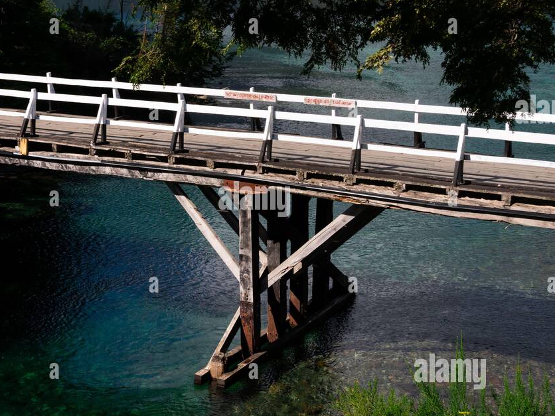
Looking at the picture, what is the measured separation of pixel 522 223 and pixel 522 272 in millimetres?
9484

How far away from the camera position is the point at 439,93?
159ft

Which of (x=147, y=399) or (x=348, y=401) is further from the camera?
(x=147, y=399)

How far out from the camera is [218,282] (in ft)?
68.8

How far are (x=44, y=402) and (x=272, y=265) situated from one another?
17.1ft

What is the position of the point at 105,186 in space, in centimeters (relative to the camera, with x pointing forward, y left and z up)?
(3090, 627, 80)

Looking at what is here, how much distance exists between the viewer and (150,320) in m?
18.7

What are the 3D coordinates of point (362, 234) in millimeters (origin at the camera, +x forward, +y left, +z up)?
(24862, -2469, -778)

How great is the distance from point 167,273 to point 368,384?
793 cm

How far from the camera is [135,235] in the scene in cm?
2466

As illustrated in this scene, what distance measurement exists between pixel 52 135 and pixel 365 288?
8.28 meters

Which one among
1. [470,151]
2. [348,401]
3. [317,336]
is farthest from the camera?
[470,151]

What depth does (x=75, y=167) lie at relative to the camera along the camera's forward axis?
54.5 ft

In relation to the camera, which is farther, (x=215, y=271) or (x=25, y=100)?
(x=25, y=100)

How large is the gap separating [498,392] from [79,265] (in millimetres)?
11459

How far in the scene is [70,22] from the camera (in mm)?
48269

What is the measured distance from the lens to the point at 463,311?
63.8 ft

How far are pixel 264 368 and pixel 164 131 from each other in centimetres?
579

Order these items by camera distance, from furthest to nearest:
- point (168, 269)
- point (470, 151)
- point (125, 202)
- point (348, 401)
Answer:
point (470, 151) → point (125, 202) → point (168, 269) → point (348, 401)

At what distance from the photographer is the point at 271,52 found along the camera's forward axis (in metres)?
77.0

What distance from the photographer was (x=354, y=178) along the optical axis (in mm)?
14293

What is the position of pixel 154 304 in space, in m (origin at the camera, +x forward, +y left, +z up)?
(19.49, 2.84, -2.24)

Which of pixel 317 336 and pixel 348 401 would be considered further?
pixel 317 336
